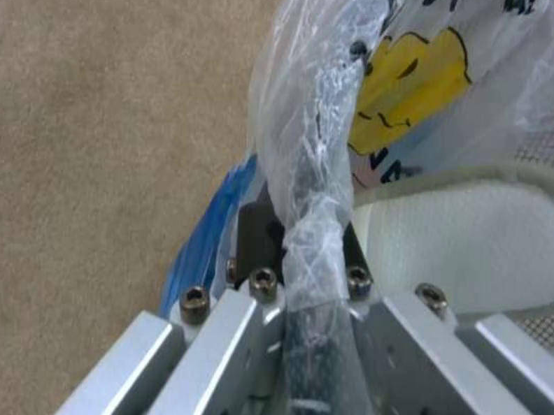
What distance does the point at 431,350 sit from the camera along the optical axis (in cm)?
7.3

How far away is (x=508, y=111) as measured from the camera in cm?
17.4

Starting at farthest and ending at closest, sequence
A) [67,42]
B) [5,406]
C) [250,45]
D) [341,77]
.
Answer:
[250,45] → [67,42] → [5,406] → [341,77]

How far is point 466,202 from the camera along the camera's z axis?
0.197 meters

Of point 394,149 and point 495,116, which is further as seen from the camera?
point 394,149

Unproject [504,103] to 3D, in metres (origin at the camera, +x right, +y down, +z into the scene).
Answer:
(0.112, -0.038, 0.172)

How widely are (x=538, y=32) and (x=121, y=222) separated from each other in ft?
1.243

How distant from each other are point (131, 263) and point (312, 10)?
0.327 meters

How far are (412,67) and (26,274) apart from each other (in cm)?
36.9

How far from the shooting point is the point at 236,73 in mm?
517

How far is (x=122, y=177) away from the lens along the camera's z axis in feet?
1.293

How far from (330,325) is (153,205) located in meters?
0.351

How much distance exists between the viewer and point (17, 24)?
1.236ft

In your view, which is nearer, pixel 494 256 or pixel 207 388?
pixel 207 388

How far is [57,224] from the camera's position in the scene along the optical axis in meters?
0.349

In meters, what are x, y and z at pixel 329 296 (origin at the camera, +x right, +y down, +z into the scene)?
(0.015, 0.019, 0.096)

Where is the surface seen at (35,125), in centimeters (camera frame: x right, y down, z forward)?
(-27.1, -6.9, 36.1)

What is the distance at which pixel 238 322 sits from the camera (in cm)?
8.1

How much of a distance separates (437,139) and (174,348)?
0.556ft

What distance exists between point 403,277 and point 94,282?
309 mm

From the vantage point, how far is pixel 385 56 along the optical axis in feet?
0.511

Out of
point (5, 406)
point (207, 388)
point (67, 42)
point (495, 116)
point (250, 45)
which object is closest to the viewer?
point (207, 388)

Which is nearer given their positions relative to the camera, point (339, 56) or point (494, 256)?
point (339, 56)
